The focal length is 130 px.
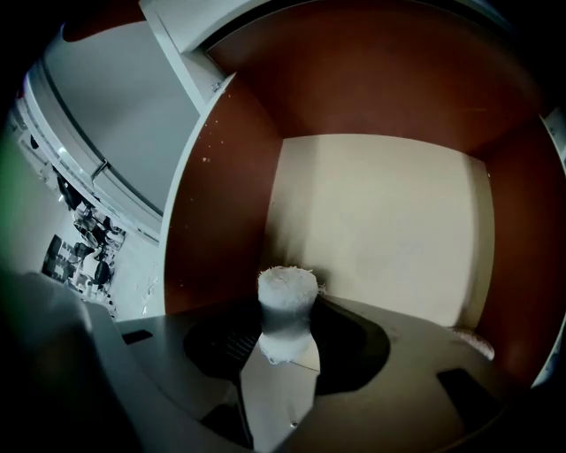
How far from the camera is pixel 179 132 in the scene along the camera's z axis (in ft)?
1.13

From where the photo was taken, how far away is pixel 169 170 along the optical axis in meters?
0.35
